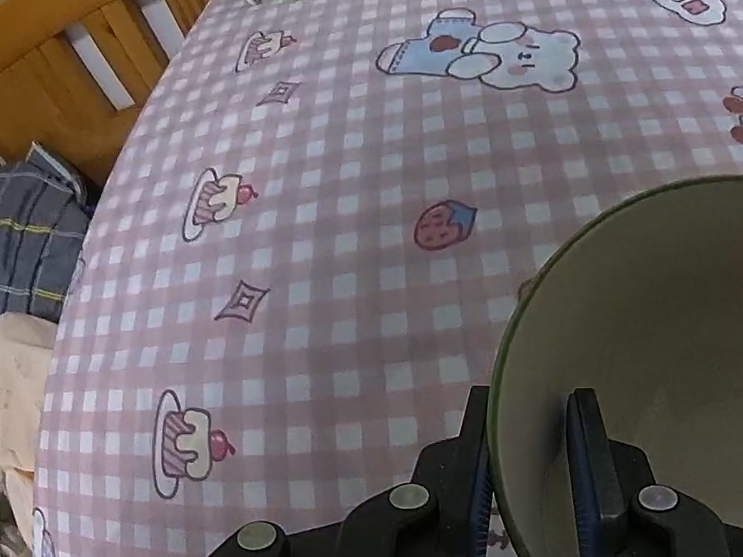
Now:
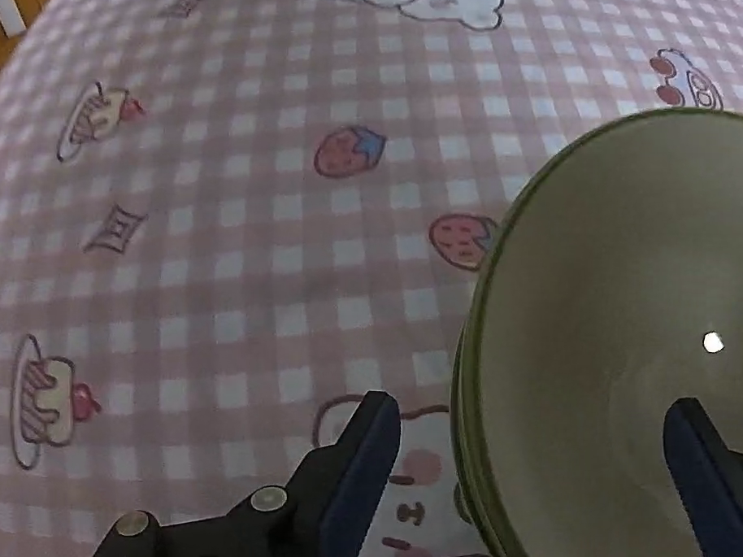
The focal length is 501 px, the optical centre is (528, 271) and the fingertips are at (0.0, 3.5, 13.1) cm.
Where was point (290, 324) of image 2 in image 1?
[398, 381]
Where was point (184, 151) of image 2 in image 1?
[297, 231]
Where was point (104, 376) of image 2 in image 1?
[238, 424]
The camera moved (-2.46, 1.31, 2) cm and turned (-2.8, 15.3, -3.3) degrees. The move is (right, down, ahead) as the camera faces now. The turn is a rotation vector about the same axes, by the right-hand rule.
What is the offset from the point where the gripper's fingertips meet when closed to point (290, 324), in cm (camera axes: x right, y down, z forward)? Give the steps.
In image 1: (398, 381)
Lens distortion: too large to triangulate
Depth by eye ≈ 16.3 cm
Right of the camera ≈ -8.5 cm
Down from the camera ≈ 1.9 cm
Offset = (right, down, depth) - fingertips = (-8.5, 1.9, 16.3) - (0.0, 3.5, 13.1) = (-8.5, -1.6, 3.2) cm
Would closing now pinch that exact spot? no
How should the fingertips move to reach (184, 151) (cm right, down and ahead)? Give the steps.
In image 1: (297, 231)
Lens distortion: too large to triangulate
Depth by eye ≈ 17.9 cm
Right of the camera ≈ -15.3 cm
Down from the camera ≈ -5.3 cm
Offset = (right, down, depth) - fingertips = (-15.3, -5.3, 17.9) - (0.0, 3.5, 13.1) = (-15.3, -8.8, 4.8) cm
Would closing now pinch that exact spot? no
